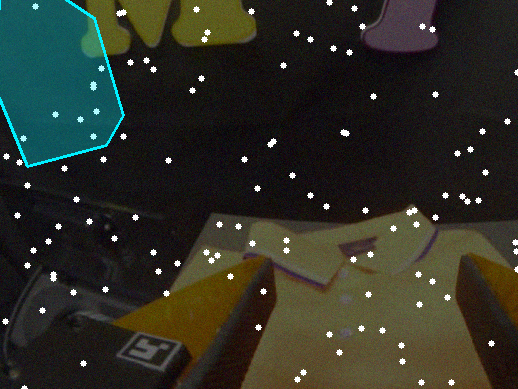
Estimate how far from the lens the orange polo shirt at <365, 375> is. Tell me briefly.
Approximately 7.4in.
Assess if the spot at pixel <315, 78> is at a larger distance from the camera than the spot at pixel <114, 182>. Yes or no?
No
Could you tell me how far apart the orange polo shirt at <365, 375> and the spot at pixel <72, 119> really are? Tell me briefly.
Straight line: 31.9in.
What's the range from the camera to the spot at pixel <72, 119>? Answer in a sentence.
The spot at pixel <72, 119> sits about 29.5in away.
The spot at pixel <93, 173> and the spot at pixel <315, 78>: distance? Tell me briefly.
Somewhere around 24.4in.
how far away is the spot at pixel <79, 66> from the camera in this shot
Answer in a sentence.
That's 25.7in.
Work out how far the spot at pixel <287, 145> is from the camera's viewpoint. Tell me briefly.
27.4in or so.
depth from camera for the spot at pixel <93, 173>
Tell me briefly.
Looks like 33.6in.
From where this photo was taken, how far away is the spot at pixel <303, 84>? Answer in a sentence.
It's roughly 23.8in from the lens.
